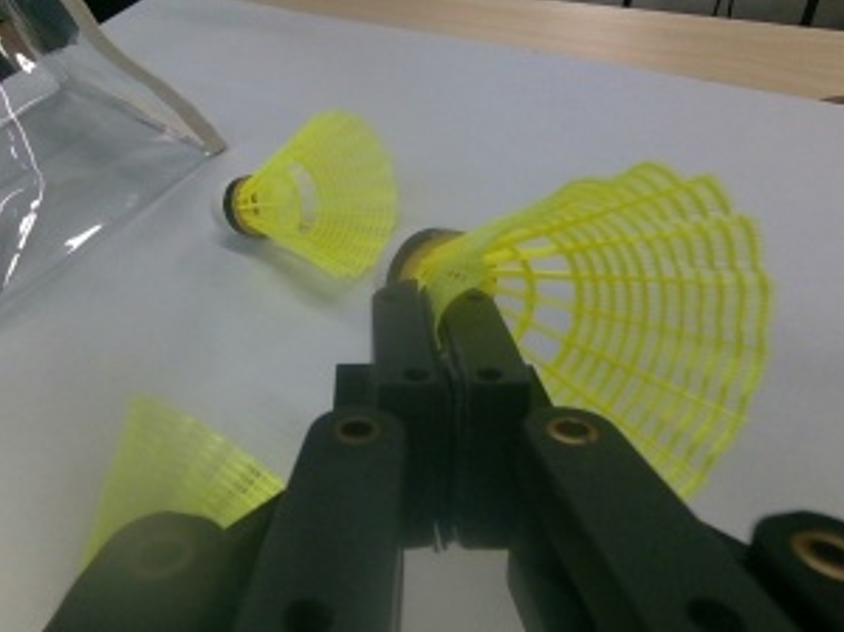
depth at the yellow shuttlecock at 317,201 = 26.1cm
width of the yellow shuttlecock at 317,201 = 5.7cm
